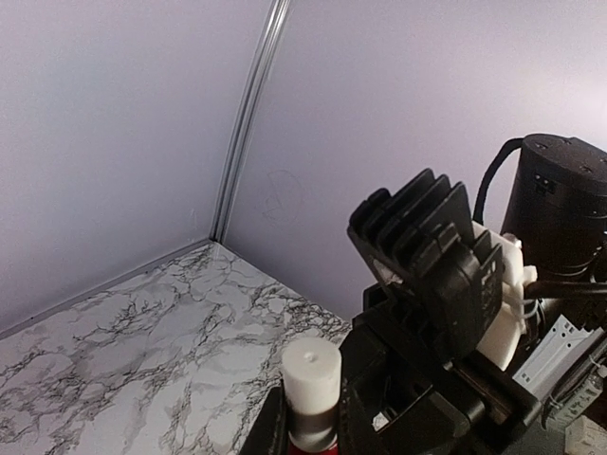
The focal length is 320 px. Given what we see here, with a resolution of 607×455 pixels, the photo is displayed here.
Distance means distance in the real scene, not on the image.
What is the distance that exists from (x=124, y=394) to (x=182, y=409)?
3.68 inches

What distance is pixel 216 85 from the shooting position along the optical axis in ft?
2.058

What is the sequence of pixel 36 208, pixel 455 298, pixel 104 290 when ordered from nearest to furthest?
pixel 455 298 < pixel 36 208 < pixel 104 290

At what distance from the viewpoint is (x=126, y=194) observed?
554 mm

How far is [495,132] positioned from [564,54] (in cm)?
22.7

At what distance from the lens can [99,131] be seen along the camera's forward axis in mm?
439

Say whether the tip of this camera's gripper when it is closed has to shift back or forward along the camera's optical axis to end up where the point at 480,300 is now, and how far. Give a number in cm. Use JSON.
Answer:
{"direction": "back", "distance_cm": 2.5}

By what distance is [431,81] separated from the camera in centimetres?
55.2

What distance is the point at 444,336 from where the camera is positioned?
7.7 centimetres

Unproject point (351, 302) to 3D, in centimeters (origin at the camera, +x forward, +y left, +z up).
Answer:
(76.1, -10.1, -16.7)

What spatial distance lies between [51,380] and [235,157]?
2.102 feet

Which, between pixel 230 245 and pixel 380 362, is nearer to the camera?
pixel 380 362

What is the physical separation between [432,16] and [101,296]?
860 mm

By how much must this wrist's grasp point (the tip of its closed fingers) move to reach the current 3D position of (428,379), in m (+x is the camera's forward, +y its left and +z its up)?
(0.017, -0.045, -0.003)

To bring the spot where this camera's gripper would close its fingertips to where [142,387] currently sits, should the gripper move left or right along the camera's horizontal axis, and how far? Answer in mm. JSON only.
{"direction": "left", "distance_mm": 261}

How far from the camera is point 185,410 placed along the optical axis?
0.410m

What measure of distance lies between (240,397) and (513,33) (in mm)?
821

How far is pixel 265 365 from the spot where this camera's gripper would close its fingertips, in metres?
0.494

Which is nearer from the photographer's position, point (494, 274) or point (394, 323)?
point (494, 274)

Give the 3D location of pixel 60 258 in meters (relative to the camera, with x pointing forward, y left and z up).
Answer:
(0.462, 0.455, -0.045)

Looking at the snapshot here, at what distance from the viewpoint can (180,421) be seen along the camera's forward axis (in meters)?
0.392

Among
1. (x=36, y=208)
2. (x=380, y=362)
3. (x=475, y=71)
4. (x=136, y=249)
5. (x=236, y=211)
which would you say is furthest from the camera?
(x=236, y=211)

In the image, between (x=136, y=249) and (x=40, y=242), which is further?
(x=136, y=249)

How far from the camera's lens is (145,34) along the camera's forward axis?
1.371 ft

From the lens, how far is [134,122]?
0.496 metres

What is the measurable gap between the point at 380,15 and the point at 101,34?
52.9 centimetres

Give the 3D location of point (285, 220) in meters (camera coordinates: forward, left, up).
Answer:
(0.787, 0.058, 0.033)
